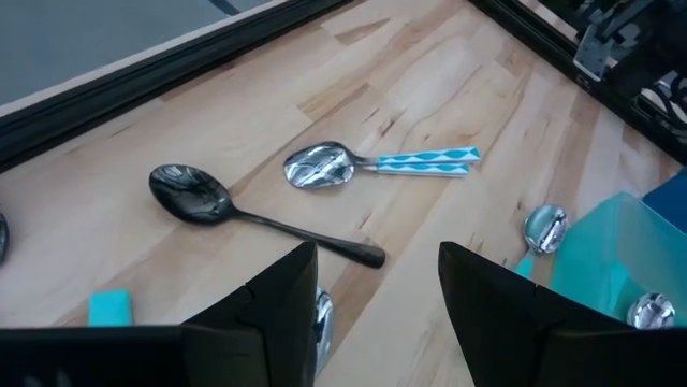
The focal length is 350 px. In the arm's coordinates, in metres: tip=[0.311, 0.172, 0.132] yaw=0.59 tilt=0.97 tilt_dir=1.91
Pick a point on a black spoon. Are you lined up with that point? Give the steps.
Black spoon: pixel (204, 198)
Going straight down, the gripper lands at: (291, 339)
Error right in the picture: about -0.068 m
Error up in the picture: about 0.078 m
Picture right, in the arm's axes = (cos(yaw), sin(yaw)) = (cos(0.59), sin(0.59)) = (0.831, 0.556)
Picture up, in the arm's axes = (-sin(yaw), cos(yaw)) = (-0.556, 0.831)
Move = error right * picture right + error up * picture up = -0.068 * (0.831, 0.556) + 0.078 * (-0.556, 0.831) = (-0.100, 0.027) m
Target = tip + move = (0.311, 0.172) + (-0.100, 0.027) = (0.211, 0.199) m
Length of the move = sqrt((-0.100)^2 + 0.027^2) = 0.104 m
Lined up (within 0.02 m)? 0.104 >= 0.02, so no
